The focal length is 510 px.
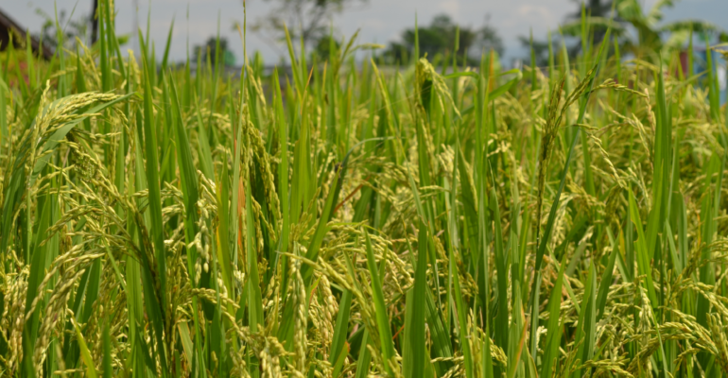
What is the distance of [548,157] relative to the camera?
0.70 m

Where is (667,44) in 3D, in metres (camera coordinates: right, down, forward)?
(12.14, -5.78, 20.58)

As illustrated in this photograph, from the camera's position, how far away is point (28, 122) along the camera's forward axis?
1336 millimetres

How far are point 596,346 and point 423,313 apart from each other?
0.41m

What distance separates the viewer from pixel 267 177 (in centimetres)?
72

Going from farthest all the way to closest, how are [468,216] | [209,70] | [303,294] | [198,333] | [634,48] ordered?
[634,48], [209,70], [468,216], [198,333], [303,294]

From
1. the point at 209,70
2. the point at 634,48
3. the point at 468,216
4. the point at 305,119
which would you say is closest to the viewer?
the point at 305,119

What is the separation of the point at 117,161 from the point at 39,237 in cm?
25

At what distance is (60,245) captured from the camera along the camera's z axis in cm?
90

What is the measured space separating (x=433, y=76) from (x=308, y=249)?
550 mm

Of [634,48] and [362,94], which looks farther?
[634,48]

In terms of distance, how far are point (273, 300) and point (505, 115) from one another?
1.96m

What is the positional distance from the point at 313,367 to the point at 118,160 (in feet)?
1.73

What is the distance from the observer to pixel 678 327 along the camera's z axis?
2.31ft

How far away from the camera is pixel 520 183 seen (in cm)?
128

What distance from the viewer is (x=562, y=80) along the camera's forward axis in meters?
0.64

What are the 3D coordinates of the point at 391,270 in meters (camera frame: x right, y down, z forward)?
(0.04, 0.12, 0.77)

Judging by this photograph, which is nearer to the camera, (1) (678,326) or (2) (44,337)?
(2) (44,337)

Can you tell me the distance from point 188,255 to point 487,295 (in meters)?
0.46

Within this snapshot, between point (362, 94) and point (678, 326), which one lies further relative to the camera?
point (362, 94)

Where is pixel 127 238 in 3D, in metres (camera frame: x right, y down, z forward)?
(-0.28, 0.06, 0.61)

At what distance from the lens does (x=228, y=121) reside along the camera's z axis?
1431mm

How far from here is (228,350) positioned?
622 millimetres
